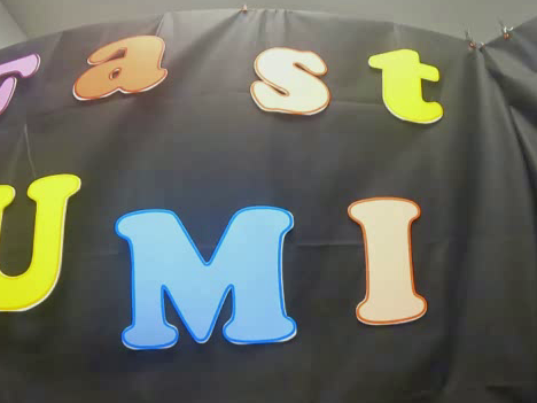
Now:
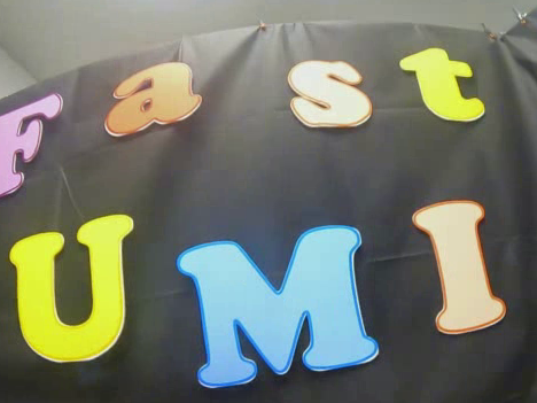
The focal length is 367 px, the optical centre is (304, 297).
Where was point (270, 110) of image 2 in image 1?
[230, 91]
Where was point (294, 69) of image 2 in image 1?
[262, 54]
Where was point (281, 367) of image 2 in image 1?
[202, 337]
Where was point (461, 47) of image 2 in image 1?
[436, 52]
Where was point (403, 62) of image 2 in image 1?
[372, 59]
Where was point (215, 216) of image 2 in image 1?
[159, 185]
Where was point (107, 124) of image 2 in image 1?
[75, 88]
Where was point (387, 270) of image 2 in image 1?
[315, 255]
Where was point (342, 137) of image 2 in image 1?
[294, 124]
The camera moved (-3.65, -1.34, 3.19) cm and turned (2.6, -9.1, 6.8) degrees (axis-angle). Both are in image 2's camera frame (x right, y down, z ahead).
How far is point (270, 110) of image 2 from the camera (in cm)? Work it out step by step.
Match in image 1: (230, 91)
Lens distortion: too large to triangulate
Depth by eye ≈ 74.5 cm
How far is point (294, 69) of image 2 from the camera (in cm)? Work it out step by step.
Match in image 1: (262, 54)
Lens distortion: too large to triangulate
Depth by eye ≈ 76.6 cm
